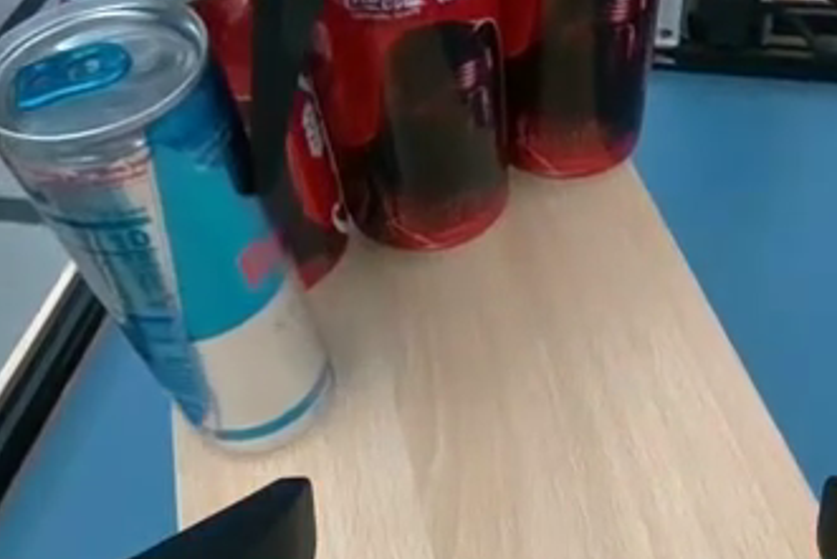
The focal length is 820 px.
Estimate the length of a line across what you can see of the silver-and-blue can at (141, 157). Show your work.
True span ~ 13.4 cm
Opposite edges: (52, 8), (303, 426)
Span in pixels = sqrt((303 - 52)**2 + (426 - 8)**2) = 488 px
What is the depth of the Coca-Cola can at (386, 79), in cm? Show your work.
True span ~ 6.0 cm
Opposite edges: (317, 83), (502, 74)
Span in pixels = sqrt((502 - 317)**2 + (83 - 74)**2) = 185 px
Depth = focal length * true span / span in pixels = 820 * 6.0 / 185 = 26.6 cm
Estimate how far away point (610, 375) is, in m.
0.282
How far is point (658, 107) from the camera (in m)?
0.597
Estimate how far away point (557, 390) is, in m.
0.278
